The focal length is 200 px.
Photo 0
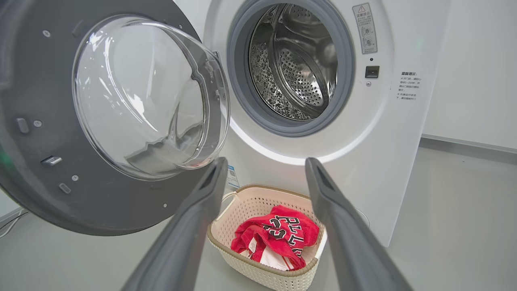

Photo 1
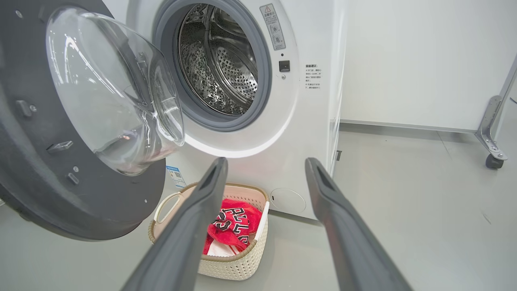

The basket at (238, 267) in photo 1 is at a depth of 468 millimetres.
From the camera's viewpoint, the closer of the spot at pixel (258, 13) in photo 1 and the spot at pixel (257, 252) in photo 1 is the spot at pixel (258, 13) in photo 1.
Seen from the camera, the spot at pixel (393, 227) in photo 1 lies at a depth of 587 millimetres.
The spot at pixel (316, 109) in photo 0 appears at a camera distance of 487 millimetres.
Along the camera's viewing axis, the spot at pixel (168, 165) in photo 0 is 352 millimetres out.
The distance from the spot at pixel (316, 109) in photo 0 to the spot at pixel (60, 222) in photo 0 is 511 millimetres.
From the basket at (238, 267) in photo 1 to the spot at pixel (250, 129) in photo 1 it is 348 millimetres.
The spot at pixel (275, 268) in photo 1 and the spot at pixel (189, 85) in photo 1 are 571 millimetres apart.
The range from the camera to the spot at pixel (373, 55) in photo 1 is 832 millimetres.
